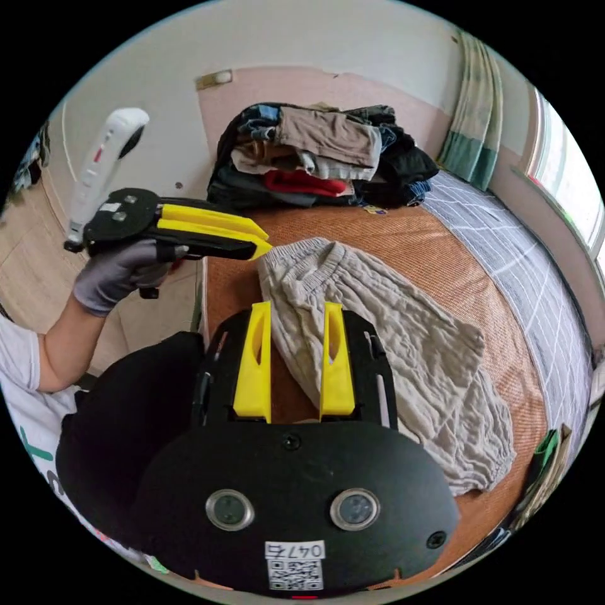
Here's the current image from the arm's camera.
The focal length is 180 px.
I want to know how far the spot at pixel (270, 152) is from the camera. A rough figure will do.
About 26 centimeters.

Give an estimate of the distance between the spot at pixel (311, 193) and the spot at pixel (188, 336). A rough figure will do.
Roughly 41 centimeters in a straight line.

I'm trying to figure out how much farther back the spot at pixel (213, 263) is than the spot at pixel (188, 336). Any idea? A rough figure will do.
9 centimeters more distance.

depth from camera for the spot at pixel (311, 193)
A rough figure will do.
That's 39 centimeters.

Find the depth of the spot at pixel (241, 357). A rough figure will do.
8 centimeters, roughly.

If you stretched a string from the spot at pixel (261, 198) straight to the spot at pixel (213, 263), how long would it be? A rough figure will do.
~21 centimeters

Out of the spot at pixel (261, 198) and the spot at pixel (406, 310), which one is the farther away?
That would be the spot at pixel (261, 198).

